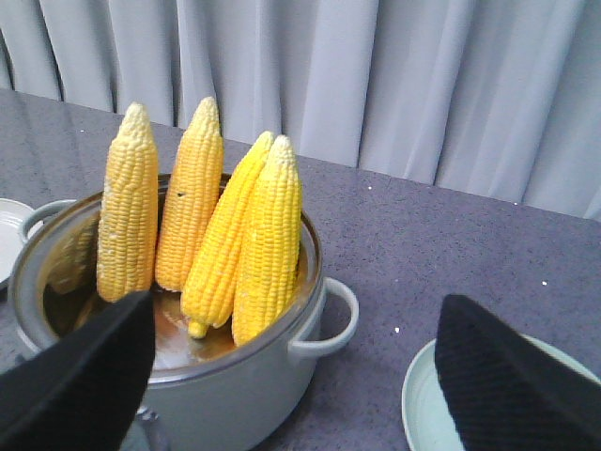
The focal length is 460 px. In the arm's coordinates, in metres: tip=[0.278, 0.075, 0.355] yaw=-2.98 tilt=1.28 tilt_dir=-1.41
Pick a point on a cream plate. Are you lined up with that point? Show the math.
Cream plate: at (428, 425)
Where the gripper would land if lowered straight down: below the image
Offset right in the image ≈ 0.116 m
Offset up in the image ≈ 0.126 m
Image right, in the arm's axes = (cos(yaw), sin(yaw)) = (cos(-2.98), sin(-2.98)) = (-0.987, -0.161)
Image up, in the arm's axes = (-sin(yaw), cos(yaw)) = (0.161, -0.987)
Move = offset right × image right + offset up × image up = 0.116 × (-0.987, -0.161) + 0.126 × (0.161, -0.987) = (-0.094, -0.143) m
Target = tip + move = (0.278, 0.075) + (-0.094, -0.143) = (0.184, -0.068) m
Distance to move = √((-0.094)² + (-0.143)²) = 0.171 m
Lined up (within 0.02 m)? 0.171 ≥ 0.02, so no
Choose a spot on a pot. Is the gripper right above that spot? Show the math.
Pot: at (218, 395)
Where the gripper would land if lowered straight down: below the image
Offset right in the image ≈ -0.048 m
Offset up in the image ≈ 0.089 m
Image right, in the arm's axes = (cos(yaw), sin(yaw)) = (cos(-2.98), sin(-2.98)) = (-0.987, -0.161)
Image up, in the arm's axes = (-sin(yaw), cos(yaw)) = (0.161, -0.987)
Move = offset right × image right + offset up × image up = -0.048 × (-0.987, -0.161) + 0.089 × (0.161, -0.987) = (0.062, -0.080) m
Target = tip + move = (0.278, 0.075) + (0.062, -0.080) = (0.340, -0.005) m
Distance to move = √(0.062² + (-0.080)²) = 0.101 m
Lined up (within 0.02 m)? 0.101 ≥ 0.02, so no
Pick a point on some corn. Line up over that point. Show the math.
Corn: at (130, 196)
Where the gripper would land if lowered straight down: below the image
Offset right in the image ≈ -0.139 m
Offset up in the image ≈ 0.242 m
Image right, in the arm's axes = (cos(yaw), sin(yaw)) = (cos(-2.98), sin(-2.98)) = (-0.987, -0.161)
Image up, in the arm's axes = (-sin(yaw), cos(yaw)) = (0.161, -0.987)
Move = offset right × image right + offset up × image up = -0.139 × (-0.987, -0.161) + 0.242 × (0.161, -0.987) = (0.176, -0.216) m
Target = tip + move = (0.278, 0.075) + (0.176, -0.216) = (0.454, -0.141) m
Distance to move = √(0.176² + (-0.216)²) = 0.279 m
Lined up already (within 0.02 m)? 0.279 ≥ 0.02, so no
